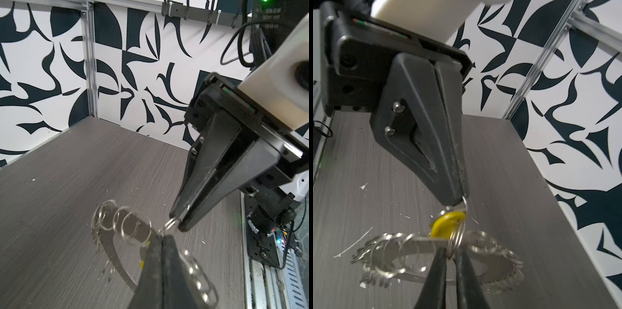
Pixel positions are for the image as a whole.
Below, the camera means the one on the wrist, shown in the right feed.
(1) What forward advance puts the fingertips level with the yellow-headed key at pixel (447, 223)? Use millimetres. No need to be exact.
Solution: 16 mm
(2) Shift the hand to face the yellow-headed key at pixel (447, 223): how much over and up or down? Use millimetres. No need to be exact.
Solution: Left 2 mm, up 5 mm
